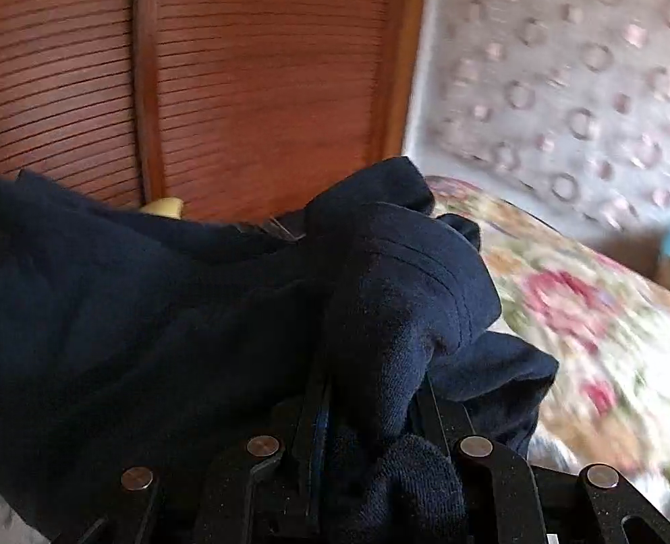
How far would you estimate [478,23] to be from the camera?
1.65 metres

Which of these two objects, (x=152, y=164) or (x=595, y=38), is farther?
(x=595, y=38)

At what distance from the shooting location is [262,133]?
3.052 feet

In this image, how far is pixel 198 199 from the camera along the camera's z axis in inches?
34.81

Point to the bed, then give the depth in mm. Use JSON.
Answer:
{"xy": [628, 342], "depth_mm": 845}

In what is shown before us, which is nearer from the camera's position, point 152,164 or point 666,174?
point 152,164

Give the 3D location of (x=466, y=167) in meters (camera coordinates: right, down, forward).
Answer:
(0.657, -0.528, 2.028)

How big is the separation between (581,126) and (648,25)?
0.57 metres

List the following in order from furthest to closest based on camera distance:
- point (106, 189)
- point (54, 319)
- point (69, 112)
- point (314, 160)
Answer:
point (314, 160) → point (106, 189) → point (69, 112) → point (54, 319)

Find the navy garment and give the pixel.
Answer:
[156, 315]

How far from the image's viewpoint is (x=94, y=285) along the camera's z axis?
175 millimetres

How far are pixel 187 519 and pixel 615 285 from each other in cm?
126.7

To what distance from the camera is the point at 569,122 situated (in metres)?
1.57

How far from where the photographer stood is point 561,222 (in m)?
1.77

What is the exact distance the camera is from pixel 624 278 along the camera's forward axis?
105.5 cm

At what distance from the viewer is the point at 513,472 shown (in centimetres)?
6.9

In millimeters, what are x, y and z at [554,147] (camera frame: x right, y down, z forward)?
(976, -562, 1664)

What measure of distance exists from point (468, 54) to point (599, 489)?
2.09m

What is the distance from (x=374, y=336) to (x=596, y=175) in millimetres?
1910
